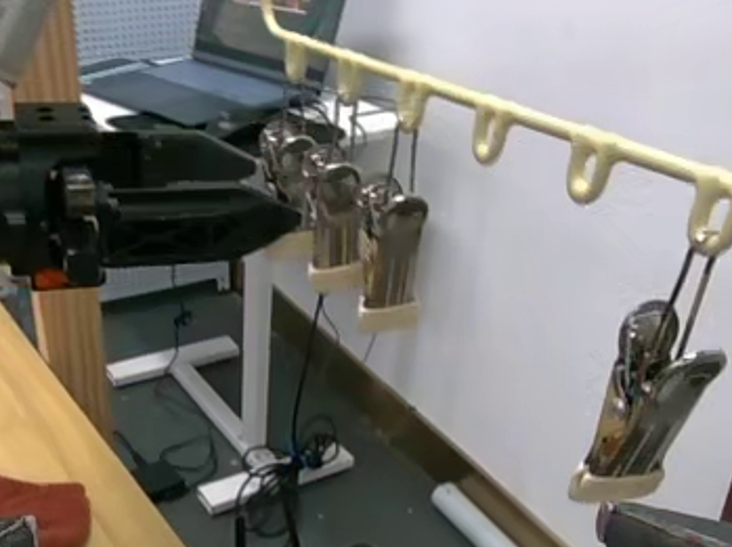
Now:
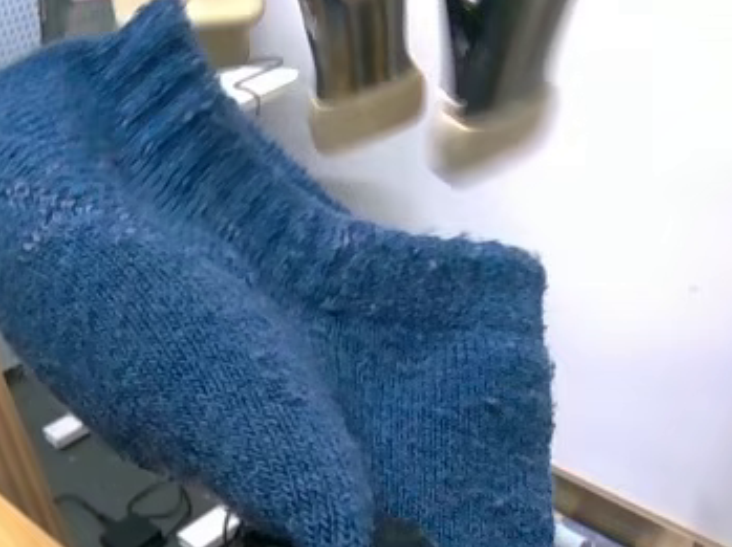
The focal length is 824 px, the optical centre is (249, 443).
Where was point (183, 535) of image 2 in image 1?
[203, 490]
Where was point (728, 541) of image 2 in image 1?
out of view
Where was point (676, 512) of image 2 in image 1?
out of view
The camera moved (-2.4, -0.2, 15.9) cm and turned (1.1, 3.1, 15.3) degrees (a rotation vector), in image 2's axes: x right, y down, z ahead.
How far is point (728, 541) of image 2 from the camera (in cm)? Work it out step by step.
Same point in image 1: out of view, so can't triangulate
Estimated depth ~ 97.9 cm
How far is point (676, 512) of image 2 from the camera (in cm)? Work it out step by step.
Same point in image 1: out of view, so can't triangulate
Estimated depth ~ 101.8 cm
